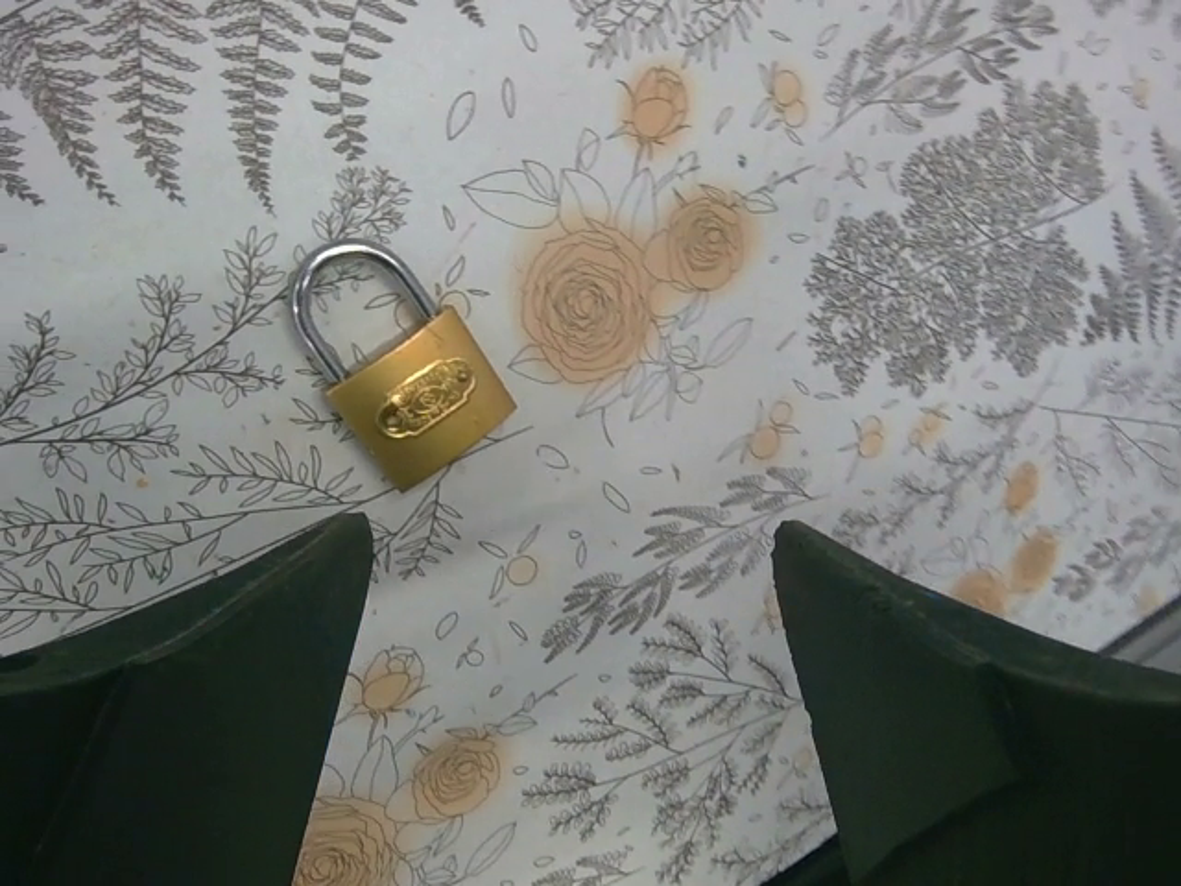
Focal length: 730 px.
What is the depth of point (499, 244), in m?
0.185
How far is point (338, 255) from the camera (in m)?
0.168
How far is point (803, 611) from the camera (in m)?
0.129
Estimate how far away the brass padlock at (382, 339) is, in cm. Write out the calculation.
Physical span ~ 5.8 cm
Opposite edges: (321, 248), (459, 455)
Span in pixels = sqrt((459 - 321)**2 + (455 - 248)**2) = 249 px
Distance = focal length * physical span / span in pixels = 730 * 5.8 / 249 = 17.0 cm
